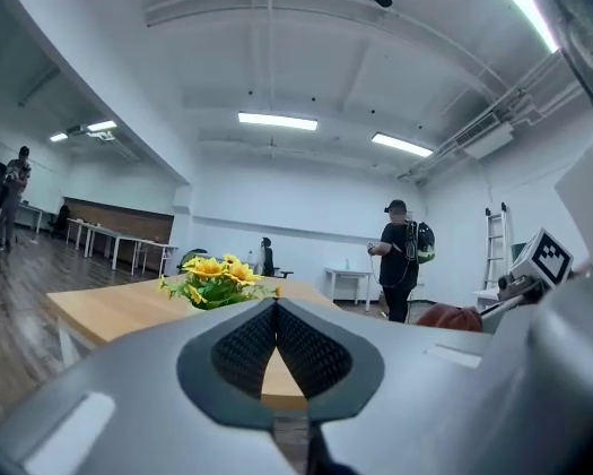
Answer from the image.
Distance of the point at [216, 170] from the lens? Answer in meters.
3.372
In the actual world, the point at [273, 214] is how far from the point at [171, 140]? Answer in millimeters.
2416
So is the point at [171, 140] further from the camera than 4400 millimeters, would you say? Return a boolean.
false
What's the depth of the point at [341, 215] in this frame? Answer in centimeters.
370.8
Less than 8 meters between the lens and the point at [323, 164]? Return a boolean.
true
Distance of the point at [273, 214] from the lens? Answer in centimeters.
351.5
